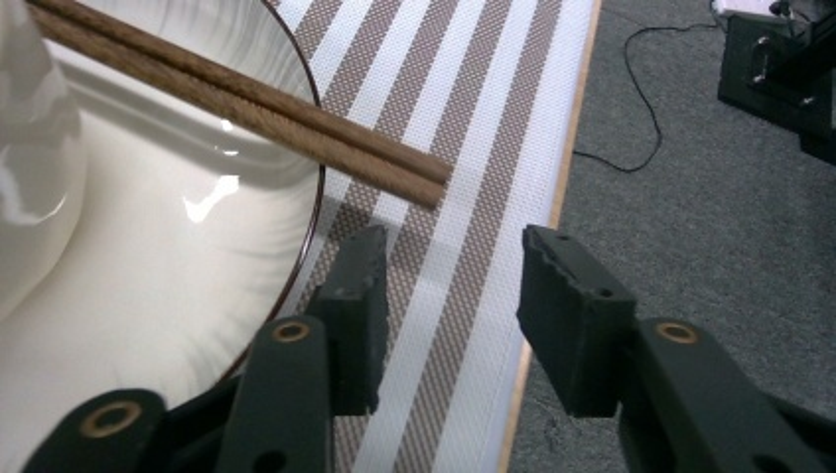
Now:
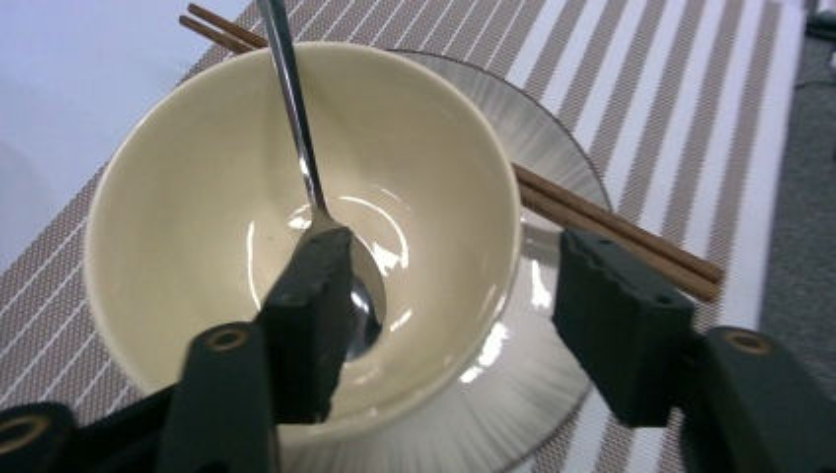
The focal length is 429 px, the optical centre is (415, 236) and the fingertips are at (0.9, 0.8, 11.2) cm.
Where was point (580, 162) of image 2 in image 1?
[283, 42]
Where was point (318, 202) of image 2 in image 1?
out of view
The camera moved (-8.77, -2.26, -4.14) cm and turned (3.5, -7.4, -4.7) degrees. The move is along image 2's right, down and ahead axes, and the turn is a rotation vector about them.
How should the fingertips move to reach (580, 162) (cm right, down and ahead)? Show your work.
Same point in image 1: (283, 42)
Lens distortion: small
With the camera's turn undone = (283, 42) rotated by (-3.5, 7.4, 4.7) degrees = (358, 70)
Parallax in x = 358 - 580 = -222 px
Pixels from centre = 358 - 415 = -57 px
Depth = (focal length * move right - pixels from centre * move ahead) / parallax = (429 * (-8.77) - (-57) * (-4.14)) / (-222) = (-3762.33 - 235.98) / (-222) = -3998.31 / (-222) = 18.0 cm
Right of the camera = (x - centre x) * depth / focal length = (580 - 415) * 18.0 / 429 = 6.9 cm
Down from the camera = (y - centre y) * depth / focal length = (162 - 236) * 18.0 / 429 = -3.1 cm
From the fingertips = (right, down, depth) - fingertips = (6.9, -3.1, 18.0) - (0.9, 0.8, 11.2) = (6.0, -3.9, 6.8) cm
Would the fingertips close on that exact spot? no
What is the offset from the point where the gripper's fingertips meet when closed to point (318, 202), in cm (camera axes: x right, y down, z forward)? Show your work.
Same point in image 1: out of view, so can't triangulate
Estimated depth ≈ 15.1 cm
Right of the camera = (x - centre x) * depth / focal length = (318 - 415) * 15.1 / 429 = -3.4 cm
Down from the camera = (y - centre y) * depth / focal length = (202 - 236) * 15.1 / 429 = -1.2 cm
From the fingertips = (right, down, depth) - fingertips = (-3.4, -1.2, 15.1) - (0.9, 0.8, 11.2) = (-4.3, -2.0, 3.9) cm
Would the fingertips close on that exact spot? no
